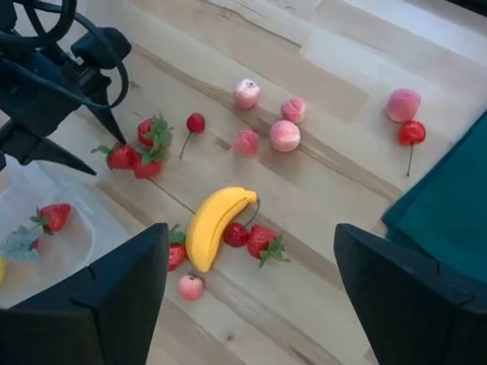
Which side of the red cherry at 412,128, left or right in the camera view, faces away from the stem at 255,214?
right
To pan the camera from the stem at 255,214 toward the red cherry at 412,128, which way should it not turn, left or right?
left
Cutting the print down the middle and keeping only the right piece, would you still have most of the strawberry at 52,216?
no
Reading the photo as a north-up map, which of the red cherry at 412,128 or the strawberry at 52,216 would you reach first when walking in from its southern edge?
the strawberry
